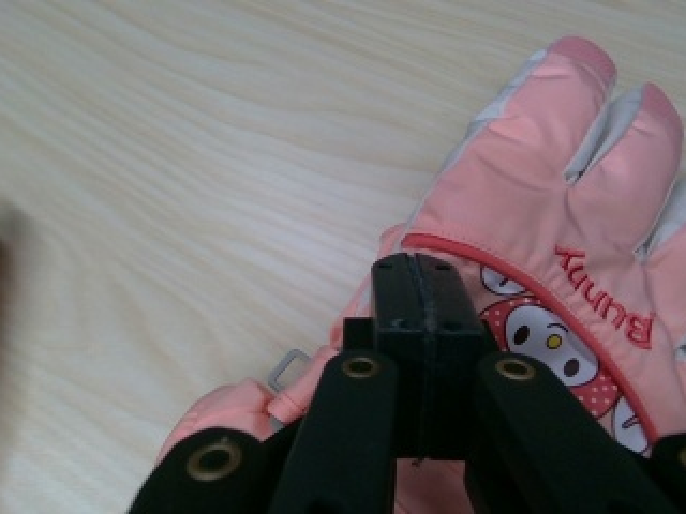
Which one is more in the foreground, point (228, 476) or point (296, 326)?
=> Point (228, 476), it seems.
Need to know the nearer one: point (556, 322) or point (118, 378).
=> Point (556, 322) is closer.
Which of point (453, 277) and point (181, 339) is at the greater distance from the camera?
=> Point (181, 339) is further away.
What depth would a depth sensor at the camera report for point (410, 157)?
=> I'd say 18.4 cm.
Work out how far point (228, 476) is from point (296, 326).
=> Around 10.8 cm, point to point.
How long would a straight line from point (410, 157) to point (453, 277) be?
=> Roughly 10.0 cm.
